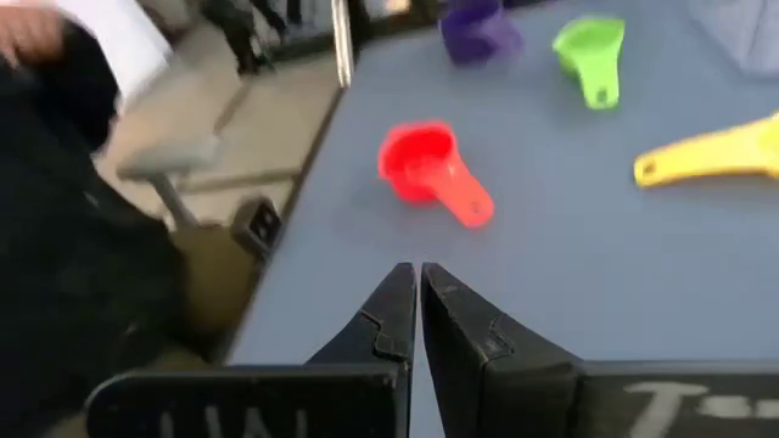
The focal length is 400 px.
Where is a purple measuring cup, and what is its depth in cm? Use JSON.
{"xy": [480, 34], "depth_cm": 51.5}
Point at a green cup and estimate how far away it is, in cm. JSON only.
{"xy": [588, 41], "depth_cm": 45.5}
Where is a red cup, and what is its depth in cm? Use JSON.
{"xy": [426, 172], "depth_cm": 36.2}
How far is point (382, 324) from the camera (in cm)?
7.1
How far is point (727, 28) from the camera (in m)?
0.381
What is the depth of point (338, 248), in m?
0.396
